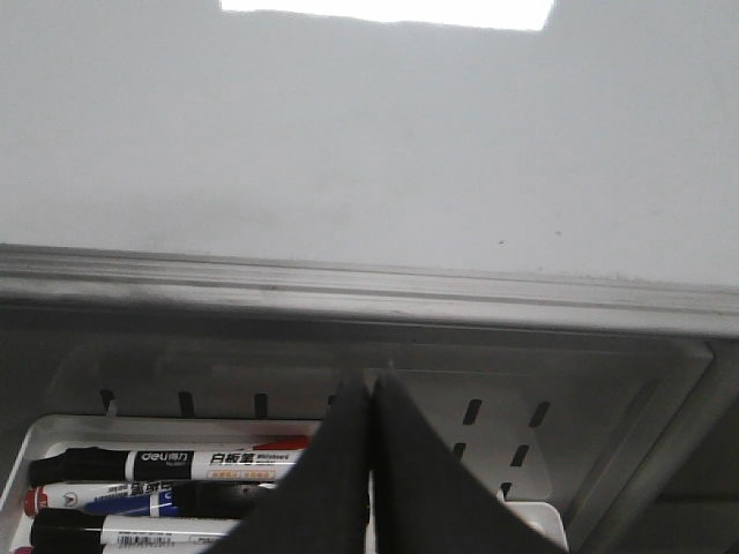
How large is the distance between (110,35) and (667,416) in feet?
1.047

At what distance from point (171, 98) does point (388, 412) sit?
15.5 centimetres

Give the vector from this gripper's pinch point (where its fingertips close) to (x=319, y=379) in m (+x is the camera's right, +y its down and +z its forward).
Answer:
(-0.029, 0.028, 0.177)

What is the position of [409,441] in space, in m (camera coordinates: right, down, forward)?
(0.005, 0.027, 0.086)

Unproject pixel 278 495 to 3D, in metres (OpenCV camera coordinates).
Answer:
(-0.012, 0.029, 0.072)

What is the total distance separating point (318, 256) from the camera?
199 millimetres

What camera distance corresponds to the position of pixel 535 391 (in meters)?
0.302

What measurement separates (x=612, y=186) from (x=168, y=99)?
0.166 metres

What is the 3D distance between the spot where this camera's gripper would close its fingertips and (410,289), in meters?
0.087

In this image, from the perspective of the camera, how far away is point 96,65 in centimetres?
20.0

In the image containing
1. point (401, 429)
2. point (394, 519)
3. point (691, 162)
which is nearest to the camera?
point (394, 519)

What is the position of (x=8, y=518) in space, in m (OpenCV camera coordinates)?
(-0.172, 0.120, 0.267)

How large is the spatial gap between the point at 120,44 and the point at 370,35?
3.52 inches

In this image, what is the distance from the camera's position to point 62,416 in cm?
30.5

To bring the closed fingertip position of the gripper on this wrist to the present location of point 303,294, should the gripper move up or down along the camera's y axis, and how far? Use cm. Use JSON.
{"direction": "up", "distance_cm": 2.1}

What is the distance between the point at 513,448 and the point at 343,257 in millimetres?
204

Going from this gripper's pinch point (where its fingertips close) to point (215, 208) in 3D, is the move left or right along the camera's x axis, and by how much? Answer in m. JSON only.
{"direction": "left", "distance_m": 0.056}

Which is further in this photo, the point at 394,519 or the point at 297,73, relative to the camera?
the point at 297,73

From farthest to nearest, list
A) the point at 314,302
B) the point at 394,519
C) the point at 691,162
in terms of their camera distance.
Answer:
the point at 691,162 → the point at 314,302 → the point at 394,519

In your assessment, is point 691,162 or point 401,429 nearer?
point 401,429

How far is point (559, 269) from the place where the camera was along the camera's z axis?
20.6cm

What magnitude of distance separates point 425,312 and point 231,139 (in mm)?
93

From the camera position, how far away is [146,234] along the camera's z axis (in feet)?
0.638

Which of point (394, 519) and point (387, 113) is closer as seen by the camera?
point (394, 519)

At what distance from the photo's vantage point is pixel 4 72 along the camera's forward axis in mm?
196

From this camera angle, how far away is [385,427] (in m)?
0.090

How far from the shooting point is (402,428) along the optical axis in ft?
0.294
